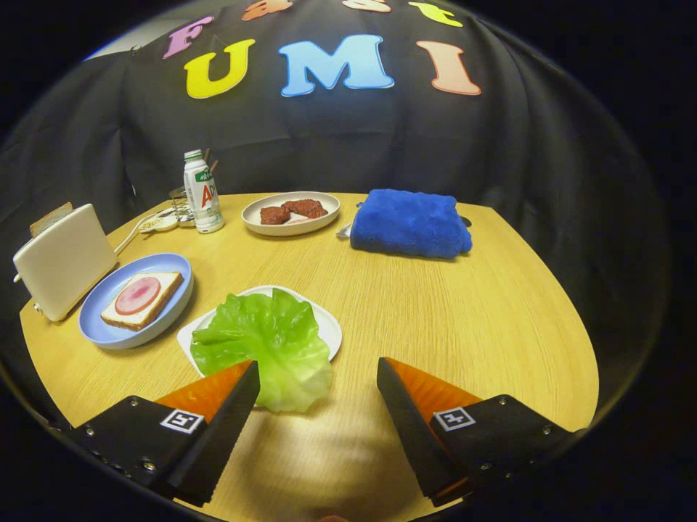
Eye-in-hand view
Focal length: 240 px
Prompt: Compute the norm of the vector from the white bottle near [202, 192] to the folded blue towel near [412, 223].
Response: Measured in 3D, the distance from the white bottle near [202, 192] to the folded blue towel near [412, 223] is 0.410 m.

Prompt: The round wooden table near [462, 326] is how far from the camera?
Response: The camera is separated from the round wooden table near [462, 326] by 0.236 m.

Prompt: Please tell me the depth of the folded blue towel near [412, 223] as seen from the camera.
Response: The image puts the folded blue towel near [412, 223] at a depth of 0.362 m.

